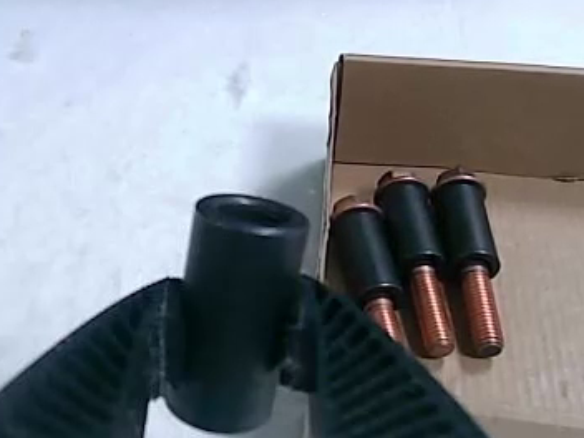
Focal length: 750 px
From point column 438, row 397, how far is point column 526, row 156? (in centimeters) 20.9 cm.
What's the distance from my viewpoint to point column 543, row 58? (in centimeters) 36.5 cm.
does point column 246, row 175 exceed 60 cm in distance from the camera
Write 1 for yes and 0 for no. 0
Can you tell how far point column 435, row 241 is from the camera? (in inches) 9.8 in.
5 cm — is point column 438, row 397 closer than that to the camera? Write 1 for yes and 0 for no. 0
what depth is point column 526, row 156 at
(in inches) 11.5 in.
